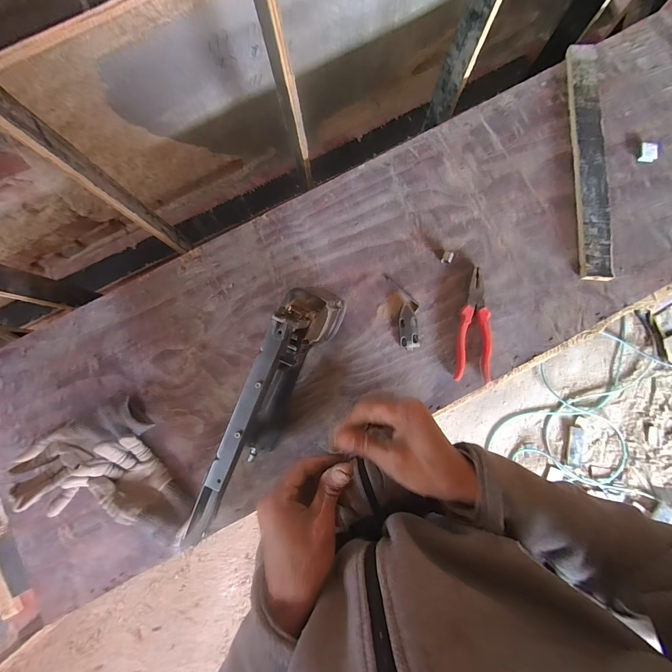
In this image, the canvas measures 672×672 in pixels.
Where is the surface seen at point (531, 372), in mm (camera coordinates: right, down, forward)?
(891, 168, 1376)

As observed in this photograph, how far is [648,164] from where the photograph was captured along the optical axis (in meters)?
0.530

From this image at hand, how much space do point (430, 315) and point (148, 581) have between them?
161.9cm

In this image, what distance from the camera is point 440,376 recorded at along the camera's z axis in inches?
19.79

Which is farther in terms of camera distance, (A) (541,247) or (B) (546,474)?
(B) (546,474)

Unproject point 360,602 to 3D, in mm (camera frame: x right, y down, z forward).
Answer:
(17, 191, 216)

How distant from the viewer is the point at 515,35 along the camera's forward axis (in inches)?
34.09

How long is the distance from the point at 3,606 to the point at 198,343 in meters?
0.826

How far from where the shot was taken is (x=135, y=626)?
124.0 cm

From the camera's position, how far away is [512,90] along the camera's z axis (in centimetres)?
55.6

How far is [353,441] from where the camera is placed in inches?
11.45

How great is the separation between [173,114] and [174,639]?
1.796 meters

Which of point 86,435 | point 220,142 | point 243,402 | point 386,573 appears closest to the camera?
point 386,573

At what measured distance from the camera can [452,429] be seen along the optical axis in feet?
4.516

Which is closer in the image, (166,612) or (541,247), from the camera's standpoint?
(541,247)

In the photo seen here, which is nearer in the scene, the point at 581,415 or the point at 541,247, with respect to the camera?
the point at 541,247

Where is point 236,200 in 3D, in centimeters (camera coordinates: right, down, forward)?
(-26.1, -35.8, 79.5)

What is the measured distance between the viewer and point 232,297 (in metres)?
0.527

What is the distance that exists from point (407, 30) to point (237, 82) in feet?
1.331

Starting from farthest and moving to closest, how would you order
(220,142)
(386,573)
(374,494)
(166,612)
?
(166,612) → (220,142) → (374,494) → (386,573)

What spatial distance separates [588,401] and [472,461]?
150.2 cm

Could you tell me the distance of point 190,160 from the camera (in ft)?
2.352

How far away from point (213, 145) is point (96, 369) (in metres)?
0.556
